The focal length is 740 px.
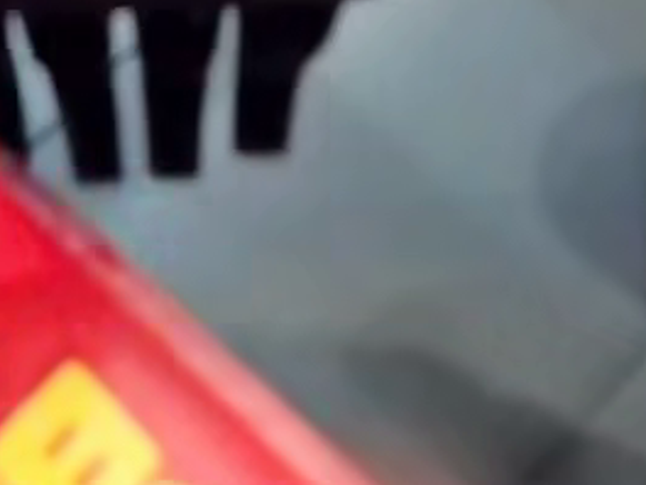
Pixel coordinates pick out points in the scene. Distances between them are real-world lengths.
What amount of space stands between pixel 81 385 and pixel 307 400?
19.0 centimetres

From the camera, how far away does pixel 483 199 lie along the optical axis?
28.4cm

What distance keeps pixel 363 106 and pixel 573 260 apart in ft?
0.295

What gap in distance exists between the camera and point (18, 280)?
0.086m

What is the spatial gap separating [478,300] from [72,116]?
0.199m

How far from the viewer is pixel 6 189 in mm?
87

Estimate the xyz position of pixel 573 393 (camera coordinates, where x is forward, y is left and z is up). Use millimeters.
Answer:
(279, -81, -49)

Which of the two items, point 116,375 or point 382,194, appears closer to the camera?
point 116,375

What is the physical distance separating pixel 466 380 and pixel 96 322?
0.207 metres

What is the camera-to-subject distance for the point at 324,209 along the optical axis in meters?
0.277

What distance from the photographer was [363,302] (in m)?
0.275

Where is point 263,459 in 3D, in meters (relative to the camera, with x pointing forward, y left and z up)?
(0.087, 0.007, -0.024)

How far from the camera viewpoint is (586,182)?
0.945 feet

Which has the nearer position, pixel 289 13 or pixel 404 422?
pixel 289 13

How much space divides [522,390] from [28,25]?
22.8 centimetres

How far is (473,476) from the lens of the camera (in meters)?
0.273

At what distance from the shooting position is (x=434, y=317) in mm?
277

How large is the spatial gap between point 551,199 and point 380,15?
9.1 cm

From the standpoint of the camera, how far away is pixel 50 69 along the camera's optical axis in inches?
3.75

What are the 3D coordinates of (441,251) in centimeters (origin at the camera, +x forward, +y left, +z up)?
(28.0, -4.1, -0.2)
